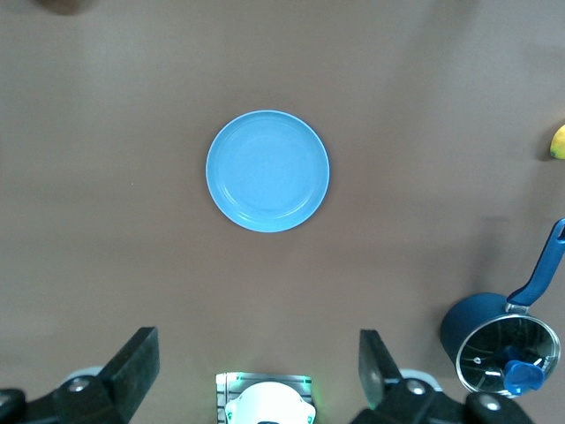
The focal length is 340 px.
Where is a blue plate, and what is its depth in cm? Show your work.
Location: (267, 165)
Endpoints: (206, 171), (328, 171)
Span in pixels = 328 - 206 = 122 px
Actual span ~ 20.1 cm
Distance = focal length * actual span / span in pixels = 340 * 20.1 / 122 = 56.0 cm
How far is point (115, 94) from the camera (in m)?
0.542
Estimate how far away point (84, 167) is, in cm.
57.4
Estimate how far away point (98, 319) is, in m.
0.655
